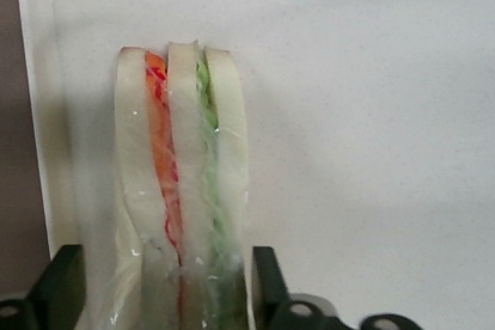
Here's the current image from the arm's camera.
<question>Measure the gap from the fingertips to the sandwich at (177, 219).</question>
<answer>About 0.7 inches from the sandwich at (177, 219).</answer>
